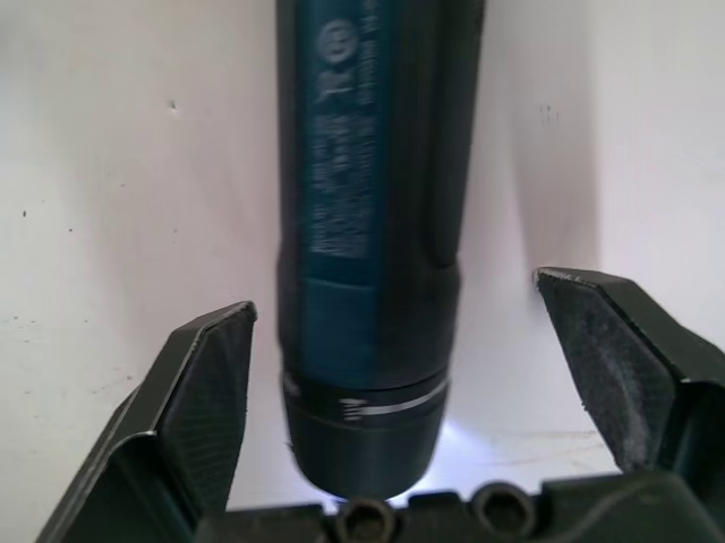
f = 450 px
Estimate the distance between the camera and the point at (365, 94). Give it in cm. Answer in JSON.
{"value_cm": 7.1}
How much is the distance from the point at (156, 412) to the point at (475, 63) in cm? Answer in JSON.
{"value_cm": 7.9}
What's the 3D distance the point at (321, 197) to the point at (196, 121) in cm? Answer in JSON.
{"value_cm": 5.1}
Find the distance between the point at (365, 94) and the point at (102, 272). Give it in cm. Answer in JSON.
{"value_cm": 10.1}
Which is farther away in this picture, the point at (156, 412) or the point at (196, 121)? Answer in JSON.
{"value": "point at (196, 121)"}
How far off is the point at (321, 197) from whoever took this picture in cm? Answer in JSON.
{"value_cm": 7.6}
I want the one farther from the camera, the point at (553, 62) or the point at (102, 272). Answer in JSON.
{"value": "point at (102, 272)"}
